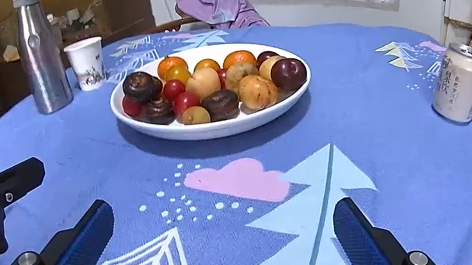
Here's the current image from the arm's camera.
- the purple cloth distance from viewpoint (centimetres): 114.9
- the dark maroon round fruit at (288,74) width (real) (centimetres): 4.0
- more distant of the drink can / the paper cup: paper cup
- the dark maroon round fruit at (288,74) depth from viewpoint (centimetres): 28.9
